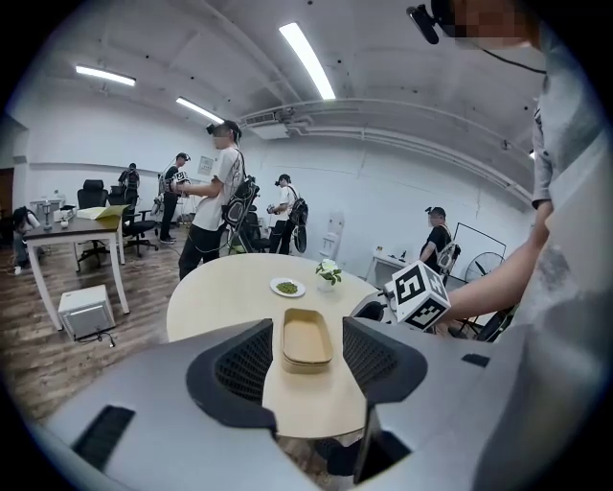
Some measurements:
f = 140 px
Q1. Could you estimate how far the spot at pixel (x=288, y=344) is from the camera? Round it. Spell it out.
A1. Thirteen inches

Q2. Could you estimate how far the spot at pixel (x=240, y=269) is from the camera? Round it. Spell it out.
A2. Twenty-seven inches

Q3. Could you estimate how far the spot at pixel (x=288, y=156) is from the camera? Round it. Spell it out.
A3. One hundred thirty-two inches

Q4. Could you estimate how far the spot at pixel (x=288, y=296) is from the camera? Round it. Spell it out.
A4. Twenty-two inches

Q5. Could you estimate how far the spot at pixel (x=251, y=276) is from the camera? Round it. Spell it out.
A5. Twenty-five inches

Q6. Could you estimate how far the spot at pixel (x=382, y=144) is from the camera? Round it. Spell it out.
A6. Ninety-six inches

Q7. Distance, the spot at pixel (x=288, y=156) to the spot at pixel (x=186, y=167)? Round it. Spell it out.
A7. One hundred twenty-seven inches

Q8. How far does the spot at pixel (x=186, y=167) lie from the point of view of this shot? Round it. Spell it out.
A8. One hundred thirty-two inches

